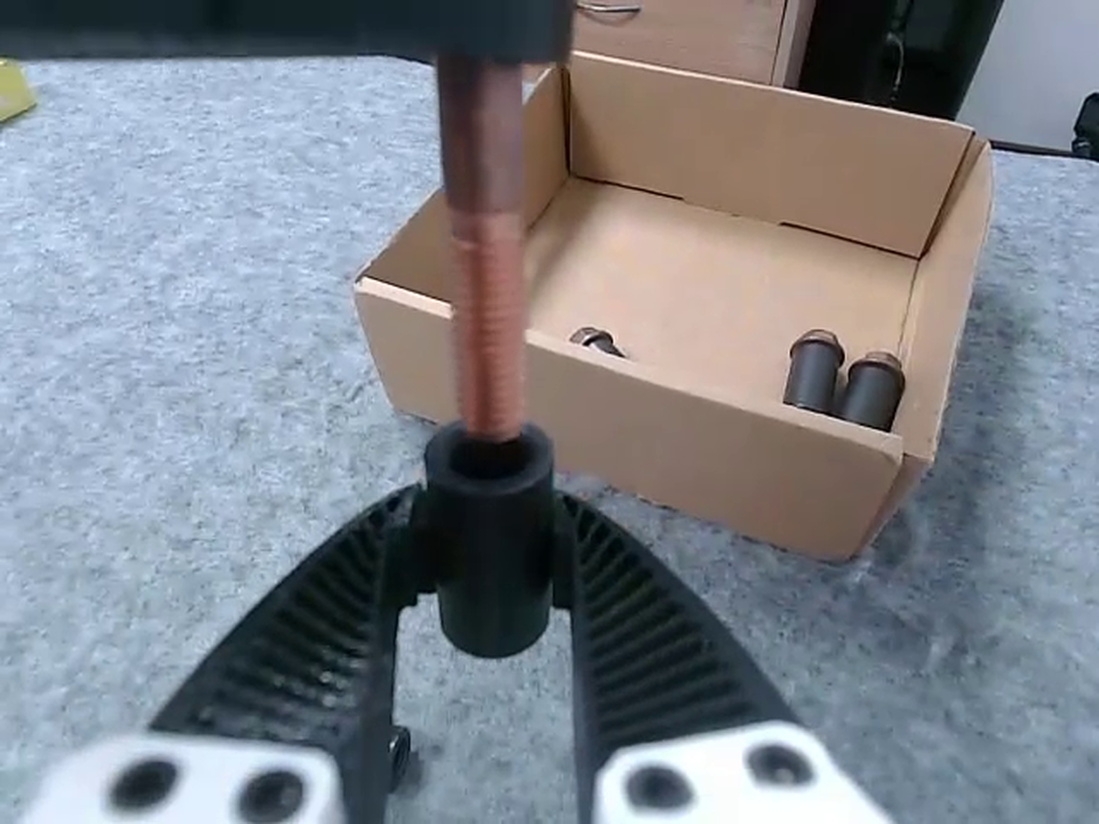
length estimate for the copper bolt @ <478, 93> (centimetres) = 5
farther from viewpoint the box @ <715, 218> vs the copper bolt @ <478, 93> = box
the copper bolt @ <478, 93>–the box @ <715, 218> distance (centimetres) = 32
